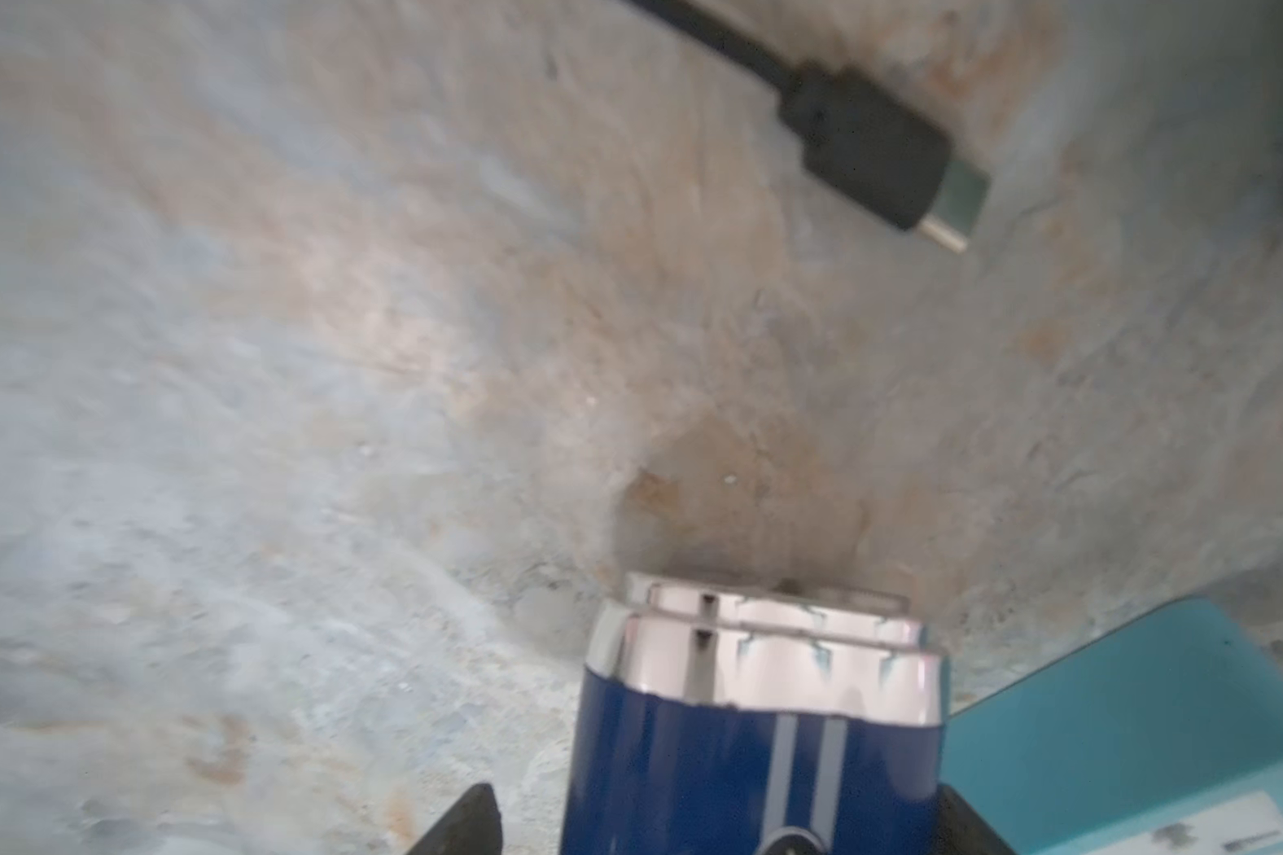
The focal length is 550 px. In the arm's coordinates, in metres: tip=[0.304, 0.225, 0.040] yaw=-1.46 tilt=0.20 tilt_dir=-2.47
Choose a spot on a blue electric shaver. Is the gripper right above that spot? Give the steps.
Blue electric shaver: at (751, 738)
Where the gripper would land: (696, 674)
Error right in the image ≈ 0.004 m
Error up in the image ≈ 0.033 m (as if seen from straight overhead; perspective puts the point's pixel below the landing spot)
Image right, in the arm's axes = (cos(yaw), sin(yaw)) = (cos(-1.46), sin(-1.46)) = (0.111, -0.994)
Image up, in the arm's axes = (-sin(yaw), cos(yaw)) = (0.994, 0.111)
Move = error right × image right + error up × image up = 0.004 × (0.111, -0.994) + 0.033 × (0.994, 0.111) = (0.033, 0.000) m
Goal = tip + move = (0.304, 0.225) + (0.033, 0.000) = (0.337, 0.225) m
Distance to move = √(0.033² + 0.000²) = 0.033 m
Lined up (within 0.02 m)? 0.033 ≥ 0.02, so no
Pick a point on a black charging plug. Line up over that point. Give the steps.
Black charging plug: at (871, 148)
Where the gripper would land: (696, 674)
Error right in the image ≈ 0.017 m
Error up in the image ≈ 0.091 m
Image right, in the arm's axes = (cos(yaw), sin(yaw)) = (cos(-1.46), sin(-1.46)) = (0.111, -0.994)
Image up, in the arm's axes = (-sin(yaw), cos(yaw)) = (0.994, 0.111)
Move = error right × image right + error up × image up = 0.017 × (0.111, -0.994) + 0.091 × (0.994, 0.111) = (0.092, -0.007) m
Goal = tip + move = (0.304, 0.225) + (0.092, -0.007) = (0.396, 0.218) m
Distance to move = √(0.092² + (-0.007)²) = 0.092 m
Lined up before the move (within 0.02 m)? 0.092 ≥ 0.02, so no
